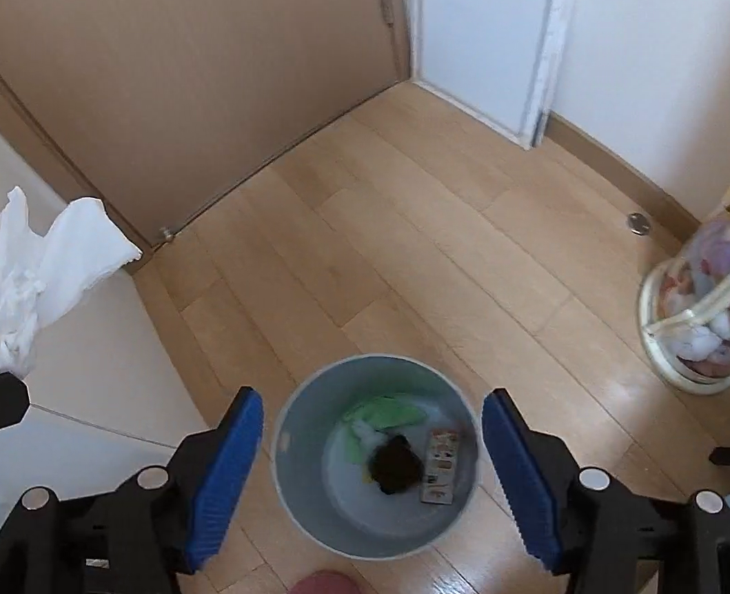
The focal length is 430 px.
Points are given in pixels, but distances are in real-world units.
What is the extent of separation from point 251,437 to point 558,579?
679 mm

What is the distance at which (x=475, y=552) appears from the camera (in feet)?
1.85

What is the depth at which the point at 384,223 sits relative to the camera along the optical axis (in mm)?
851

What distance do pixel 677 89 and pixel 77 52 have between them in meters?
1.03

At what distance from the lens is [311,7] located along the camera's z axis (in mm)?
727

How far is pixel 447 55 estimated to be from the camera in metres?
0.89

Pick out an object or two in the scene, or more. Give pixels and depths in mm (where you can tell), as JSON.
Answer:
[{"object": "white canvas", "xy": [484, 32], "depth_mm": 756}, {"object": "grey round trash bin", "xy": [298, 495]}, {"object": "brown door", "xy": [167, 18], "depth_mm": 564}]

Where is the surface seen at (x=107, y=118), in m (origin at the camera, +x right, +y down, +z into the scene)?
(-0.476, -0.326, 0.626)

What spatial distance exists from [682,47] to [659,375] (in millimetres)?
579

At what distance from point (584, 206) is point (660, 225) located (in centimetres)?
18.8

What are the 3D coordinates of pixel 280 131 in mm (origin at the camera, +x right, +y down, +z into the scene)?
(-201, -388, 930)

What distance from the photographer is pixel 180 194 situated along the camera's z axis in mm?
871

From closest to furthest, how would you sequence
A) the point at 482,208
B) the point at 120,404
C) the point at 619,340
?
the point at 120,404 < the point at 619,340 < the point at 482,208

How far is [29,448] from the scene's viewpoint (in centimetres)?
31.4

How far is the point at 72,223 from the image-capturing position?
5.24 inches

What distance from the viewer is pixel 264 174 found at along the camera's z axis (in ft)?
3.17

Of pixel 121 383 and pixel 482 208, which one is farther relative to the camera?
pixel 482 208
